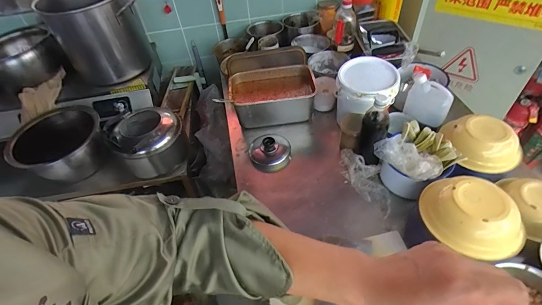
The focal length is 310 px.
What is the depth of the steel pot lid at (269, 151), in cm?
92.3
